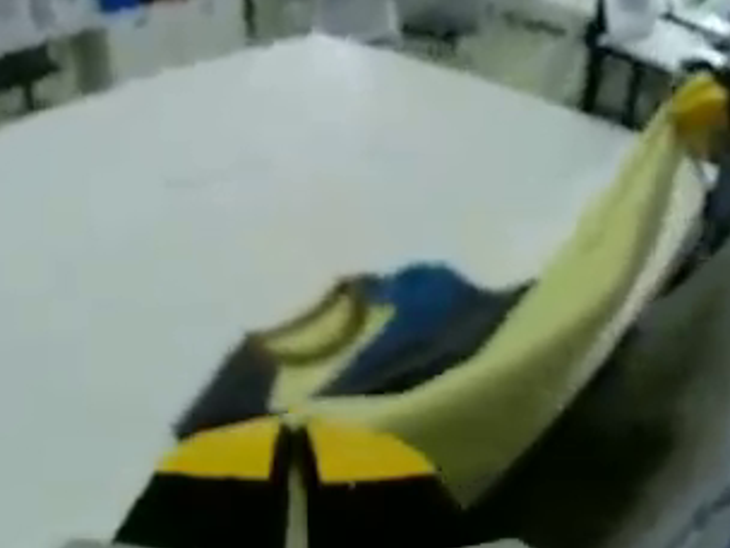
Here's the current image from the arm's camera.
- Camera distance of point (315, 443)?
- 4.2 inches
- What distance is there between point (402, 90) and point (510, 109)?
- 9.3 inches
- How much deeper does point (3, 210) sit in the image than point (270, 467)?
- 21.8 inches
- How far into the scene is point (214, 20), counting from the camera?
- 93.1 inches
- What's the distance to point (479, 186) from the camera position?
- 28.4 inches
